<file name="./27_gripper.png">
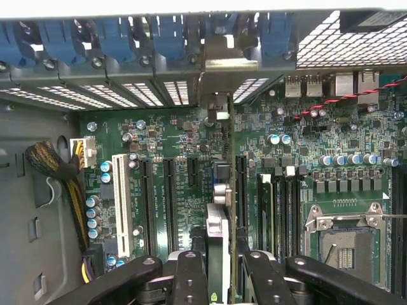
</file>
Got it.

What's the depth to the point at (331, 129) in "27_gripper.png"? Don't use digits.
two hundred twenty-one millimetres
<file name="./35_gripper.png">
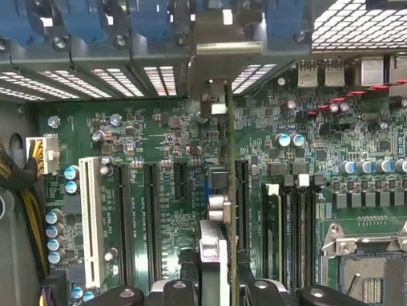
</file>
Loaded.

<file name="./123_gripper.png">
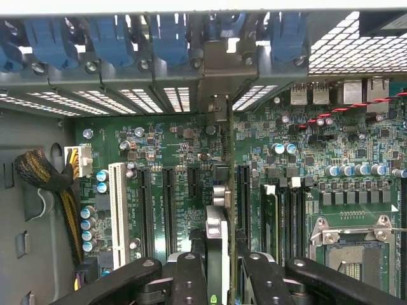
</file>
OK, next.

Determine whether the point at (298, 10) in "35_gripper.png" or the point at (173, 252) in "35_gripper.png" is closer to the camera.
the point at (298, 10) in "35_gripper.png"
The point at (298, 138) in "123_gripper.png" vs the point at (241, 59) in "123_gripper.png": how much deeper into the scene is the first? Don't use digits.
one hundred thirteen millimetres
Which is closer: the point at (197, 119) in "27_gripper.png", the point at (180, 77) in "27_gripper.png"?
the point at (180, 77) in "27_gripper.png"
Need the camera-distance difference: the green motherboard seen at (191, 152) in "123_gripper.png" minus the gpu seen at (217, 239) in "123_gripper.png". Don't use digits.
eighty-five millimetres
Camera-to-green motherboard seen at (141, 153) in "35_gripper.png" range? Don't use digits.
two hundred sixteen millimetres
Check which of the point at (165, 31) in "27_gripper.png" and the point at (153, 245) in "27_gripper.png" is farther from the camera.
the point at (153, 245) in "27_gripper.png"
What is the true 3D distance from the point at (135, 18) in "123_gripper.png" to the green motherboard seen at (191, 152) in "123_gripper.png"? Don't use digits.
one hundred twenty-eight millimetres
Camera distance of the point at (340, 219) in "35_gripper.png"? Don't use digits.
two hundred twenty-six millimetres
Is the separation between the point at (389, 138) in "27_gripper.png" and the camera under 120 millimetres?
no
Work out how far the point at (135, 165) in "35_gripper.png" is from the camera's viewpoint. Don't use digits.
two hundred sixteen millimetres
